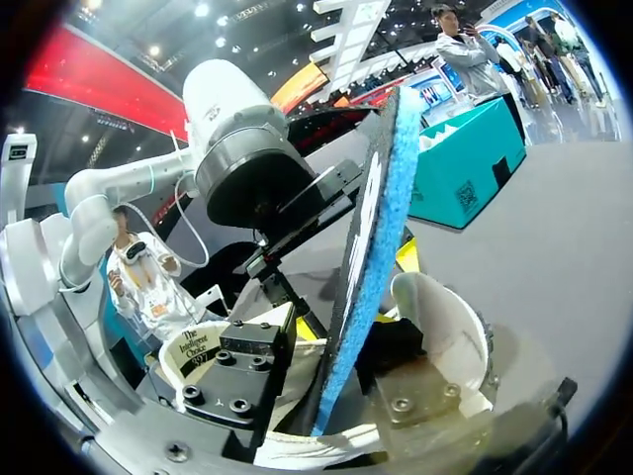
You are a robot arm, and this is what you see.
> how far away is pixel (161, 120) from the camera in this shot
About 3.84 m
> how far away is pixel (319, 135) from the camera in this shot
About 2.47 m
> how far away is pixel (262, 141) from the camera in this shot
About 0.11 m
> how far away is pixel (281, 93) from the camera in this shot
About 5.17 m
> how far away is pixel (170, 90) from the camera in this shot
About 3.55 m
> how far away is pixel (192, 292) from the camera in this shot
About 2.23 m
> Please tell me the depth of pixel (323, 117) as seen from the camera.
About 2.34 m
